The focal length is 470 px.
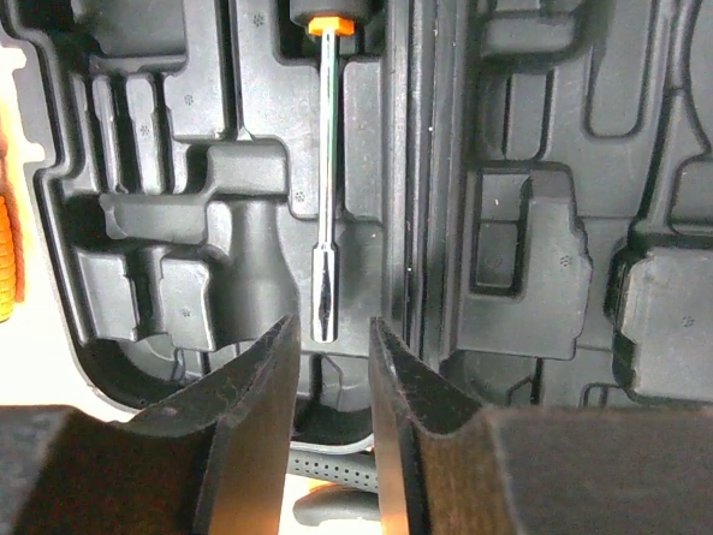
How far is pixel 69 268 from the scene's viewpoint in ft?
0.62

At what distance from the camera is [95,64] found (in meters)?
0.17

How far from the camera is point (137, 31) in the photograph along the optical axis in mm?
170

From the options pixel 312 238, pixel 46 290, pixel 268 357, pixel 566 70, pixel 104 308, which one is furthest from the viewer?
pixel 46 290

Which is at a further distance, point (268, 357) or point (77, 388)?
point (77, 388)

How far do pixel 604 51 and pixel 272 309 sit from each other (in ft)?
0.46

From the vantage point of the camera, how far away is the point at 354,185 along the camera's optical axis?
154mm

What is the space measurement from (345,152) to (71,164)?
0.364 feet

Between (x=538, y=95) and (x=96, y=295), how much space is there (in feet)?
0.60

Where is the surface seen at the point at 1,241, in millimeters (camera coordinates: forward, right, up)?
(226, -174, 13)

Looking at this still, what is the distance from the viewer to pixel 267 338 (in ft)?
0.40

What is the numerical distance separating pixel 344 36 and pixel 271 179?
0.183ft

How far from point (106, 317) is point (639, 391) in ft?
0.66

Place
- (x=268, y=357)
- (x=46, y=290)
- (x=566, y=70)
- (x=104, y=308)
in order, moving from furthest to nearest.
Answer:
1. (x=46, y=290)
2. (x=104, y=308)
3. (x=566, y=70)
4. (x=268, y=357)

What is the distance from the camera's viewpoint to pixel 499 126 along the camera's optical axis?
5.83 inches

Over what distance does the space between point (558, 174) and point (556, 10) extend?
0.150ft

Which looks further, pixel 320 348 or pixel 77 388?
pixel 77 388

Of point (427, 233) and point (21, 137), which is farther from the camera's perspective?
point (21, 137)

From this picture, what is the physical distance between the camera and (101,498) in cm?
3.8

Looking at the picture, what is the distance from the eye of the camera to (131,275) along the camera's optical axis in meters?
0.19

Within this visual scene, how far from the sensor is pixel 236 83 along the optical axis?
0.16 m

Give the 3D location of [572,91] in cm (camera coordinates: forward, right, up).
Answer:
(14.0, 6.5, 5.3)

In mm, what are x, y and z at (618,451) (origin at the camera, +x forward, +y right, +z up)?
(32, 18, -13)
